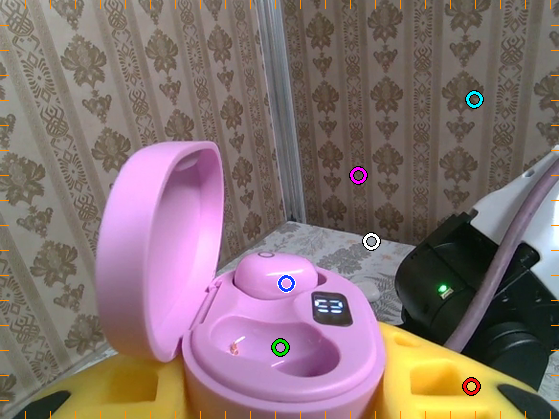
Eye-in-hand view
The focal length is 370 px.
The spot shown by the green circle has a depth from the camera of 7.5 cm.
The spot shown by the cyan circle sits 65.2 cm from the camera.
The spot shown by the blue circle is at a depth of 9.0 cm.
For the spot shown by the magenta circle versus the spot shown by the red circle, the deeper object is the spot shown by the magenta circle.
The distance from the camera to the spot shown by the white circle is 80.2 cm.
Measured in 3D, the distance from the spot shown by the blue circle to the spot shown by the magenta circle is 79.3 cm.
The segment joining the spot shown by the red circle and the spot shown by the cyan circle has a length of 70.1 cm.
